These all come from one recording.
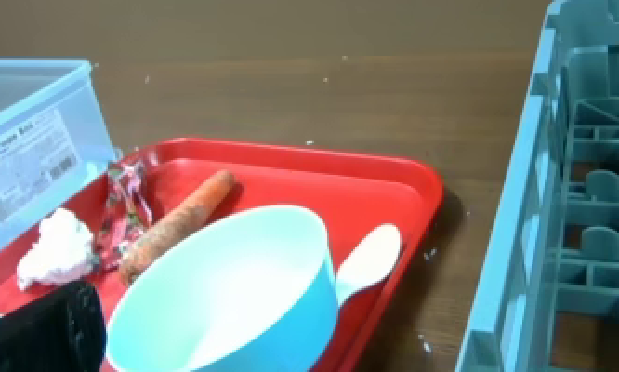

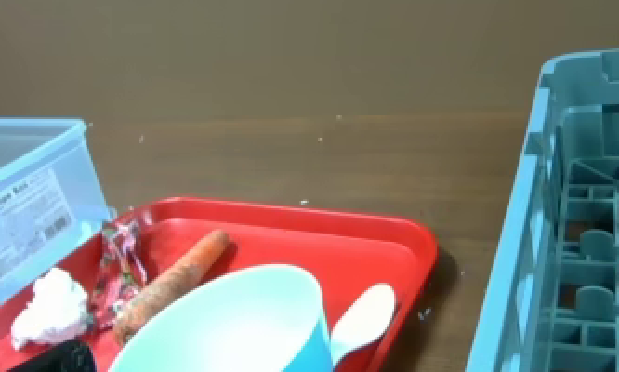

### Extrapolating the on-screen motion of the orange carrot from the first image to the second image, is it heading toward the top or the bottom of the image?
The bottom

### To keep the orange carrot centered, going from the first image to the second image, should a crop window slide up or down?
Down

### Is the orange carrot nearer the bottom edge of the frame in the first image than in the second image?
No

